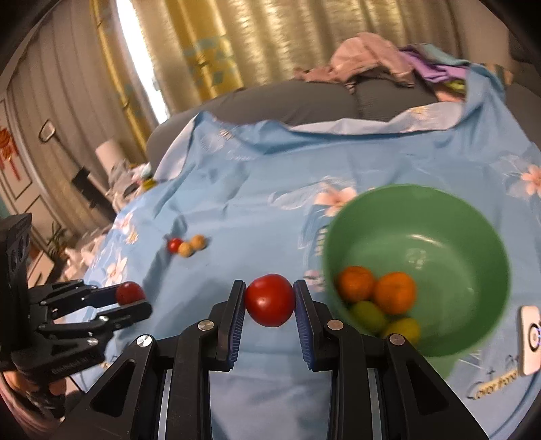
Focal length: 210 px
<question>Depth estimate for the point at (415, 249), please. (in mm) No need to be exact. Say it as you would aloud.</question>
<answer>two hundred twenty millimetres</answer>
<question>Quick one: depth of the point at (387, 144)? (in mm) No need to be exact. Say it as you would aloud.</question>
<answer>four hundred forty-six millimetres</answer>
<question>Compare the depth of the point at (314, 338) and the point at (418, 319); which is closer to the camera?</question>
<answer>the point at (314, 338)</answer>
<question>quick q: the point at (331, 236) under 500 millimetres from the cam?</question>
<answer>yep</answer>
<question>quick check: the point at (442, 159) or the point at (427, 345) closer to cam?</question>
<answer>the point at (427, 345)</answer>
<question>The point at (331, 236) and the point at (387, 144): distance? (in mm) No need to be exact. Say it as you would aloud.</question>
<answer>four hundred eighteen millimetres</answer>
